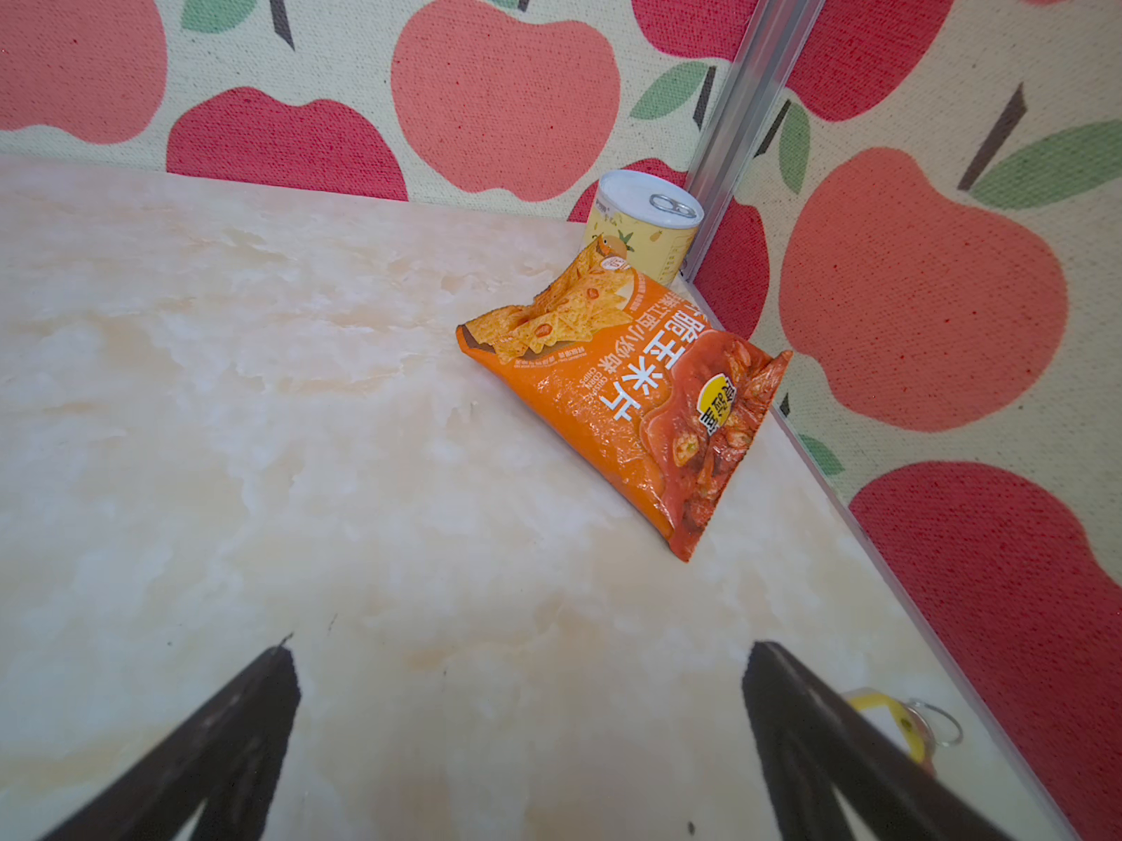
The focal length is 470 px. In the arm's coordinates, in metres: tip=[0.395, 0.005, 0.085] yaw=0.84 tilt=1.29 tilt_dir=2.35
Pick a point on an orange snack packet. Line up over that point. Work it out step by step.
Orange snack packet: at (656, 392)
Where the gripper would land: (468, 764)
Offset right in the picture ≈ 0.077 m
Offset up in the picture ≈ 0.133 m
Picture right, in the arm's axes = (cos(yaw), sin(yaw)) = (cos(0.84), sin(0.84)) = (0.667, 0.745)
Picture up, in the arm's axes = (-sin(yaw), cos(yaw)) = (-0.745, 0.667)
Move = offset right × picture right + offset up × picture up = 0.077 × (0.667, 0.745) + 0.133 × (-0.745, 0.667) = (-0.048, 0.146) m
Goal = tip + move = (0.395, 0.005) + (-0.048, 0.146) = (0.347, 0.151) m
Length of the move = √((-0.048)² + 0.146²) = 0.154 m
Lined up to begin with (within 0.02 m)? 0.154 ≥ 0.02, so no
